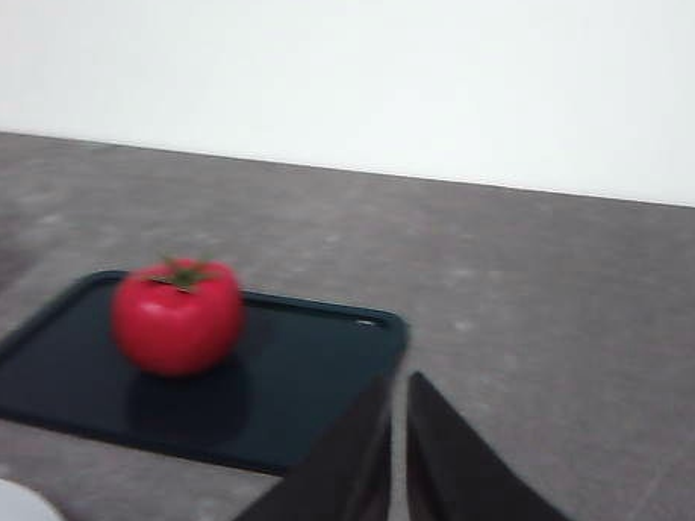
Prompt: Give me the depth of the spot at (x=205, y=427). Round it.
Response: It's about 42 centimetres away.

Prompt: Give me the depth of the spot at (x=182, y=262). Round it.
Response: It's about 47 centimetres away.

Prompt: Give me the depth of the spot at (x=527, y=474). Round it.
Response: It's about 39 centimetres away.

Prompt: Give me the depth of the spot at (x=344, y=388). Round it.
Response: It's about 45 centimetres away.

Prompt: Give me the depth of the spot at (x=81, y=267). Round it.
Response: It's about 60 centimetres away.

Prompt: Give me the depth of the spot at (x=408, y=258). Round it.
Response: It's about 60 centimetres away.

